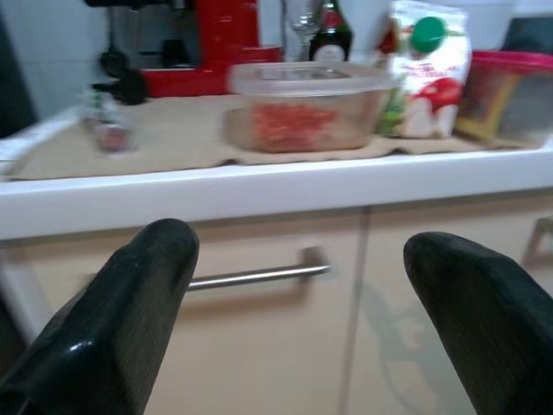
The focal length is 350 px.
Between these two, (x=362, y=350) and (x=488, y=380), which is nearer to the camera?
(x=488, y=380)

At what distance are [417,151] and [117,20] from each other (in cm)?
57.2

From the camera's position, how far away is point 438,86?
11.96 inches

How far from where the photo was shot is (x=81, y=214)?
25.3 cm

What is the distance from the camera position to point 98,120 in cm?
31.6

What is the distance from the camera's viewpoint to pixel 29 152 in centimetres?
31.2

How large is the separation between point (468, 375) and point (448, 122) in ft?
0.946

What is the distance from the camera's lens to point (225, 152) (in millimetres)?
307

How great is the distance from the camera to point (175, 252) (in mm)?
87

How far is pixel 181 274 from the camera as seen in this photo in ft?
0.300

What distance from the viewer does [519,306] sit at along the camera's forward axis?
0.062m

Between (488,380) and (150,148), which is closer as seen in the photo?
(488,380)

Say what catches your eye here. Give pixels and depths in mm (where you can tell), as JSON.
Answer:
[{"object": "drawer handle", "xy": [255, 275], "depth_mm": 299}, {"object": "clear tub", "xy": [308, 108]}]

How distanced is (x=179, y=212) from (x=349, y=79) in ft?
0.528

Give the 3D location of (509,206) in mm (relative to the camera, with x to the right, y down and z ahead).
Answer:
(224, -3, 339)

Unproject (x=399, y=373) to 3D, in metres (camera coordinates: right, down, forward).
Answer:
(0.153, 0.208, 0.443)

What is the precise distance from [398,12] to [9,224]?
0.351m
